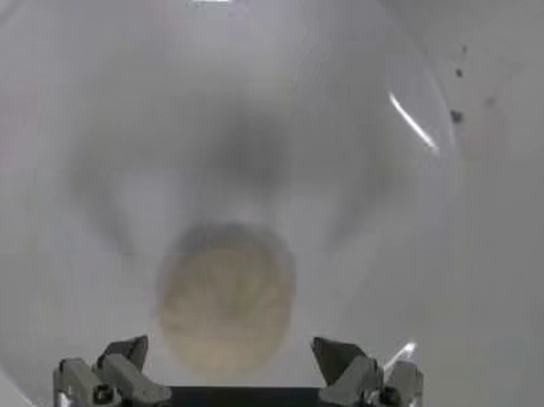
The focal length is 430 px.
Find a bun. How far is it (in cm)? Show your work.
Pixel: (226, 296)
Endpoints: (226, 223), (226, 377)
Size in pixels = 377 - 223 = 154 px
Physical size: about 10.1 cm
Depth = focal length * physical size / size in pixels = 430 * 10.1 / 154 = 28.2 cm
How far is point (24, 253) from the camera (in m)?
0.256
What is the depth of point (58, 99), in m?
0.250
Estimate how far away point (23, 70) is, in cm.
24.0
